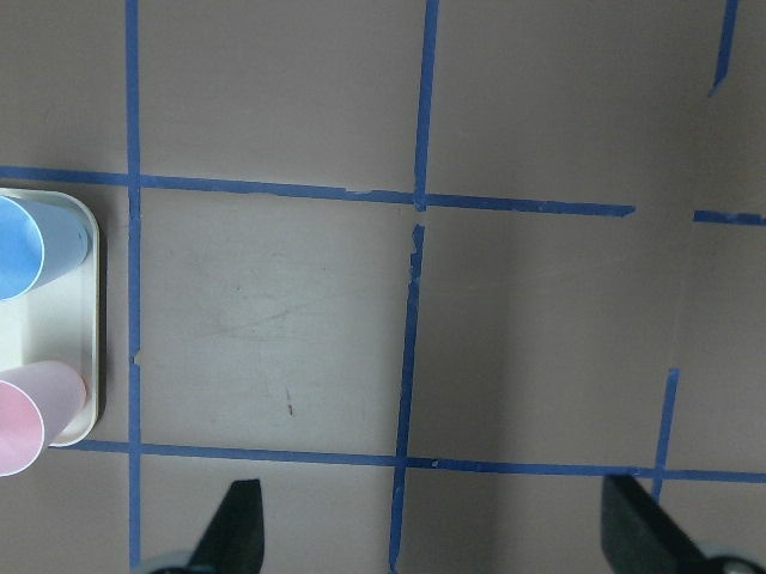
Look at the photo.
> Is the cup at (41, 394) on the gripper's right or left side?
Left.
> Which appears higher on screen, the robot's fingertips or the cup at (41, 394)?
The cup at (41, 394).
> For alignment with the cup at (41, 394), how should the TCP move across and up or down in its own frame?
Left 0.276 meters / down 0.051 meters.
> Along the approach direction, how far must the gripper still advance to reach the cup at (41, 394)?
Roughly 0.253 meters.
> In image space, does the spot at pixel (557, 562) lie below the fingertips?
Yes.
